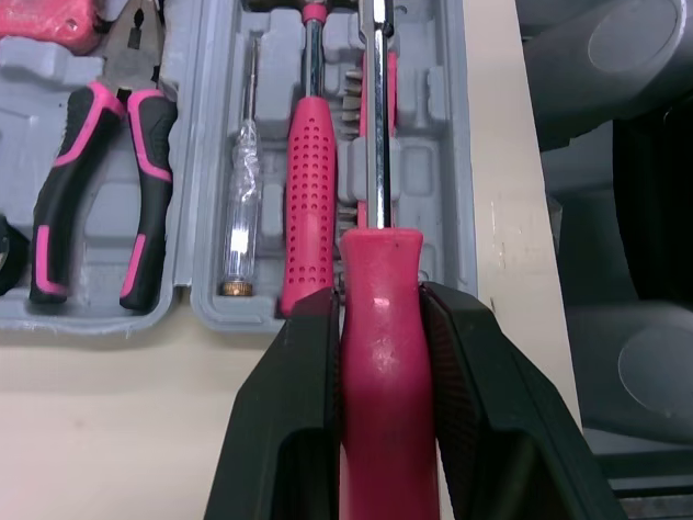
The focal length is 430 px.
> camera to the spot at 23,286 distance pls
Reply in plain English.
I'd say 0.195 metres.
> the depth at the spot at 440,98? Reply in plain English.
It's about 0.209 metres away.
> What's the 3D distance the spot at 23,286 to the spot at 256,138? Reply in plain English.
Close to 0.126 metres.
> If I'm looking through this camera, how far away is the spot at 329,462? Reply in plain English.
Around 0.061 metres.
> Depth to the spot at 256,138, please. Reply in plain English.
About 0.204 metres.
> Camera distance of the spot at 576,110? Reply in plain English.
Approximately 0.344 metres.
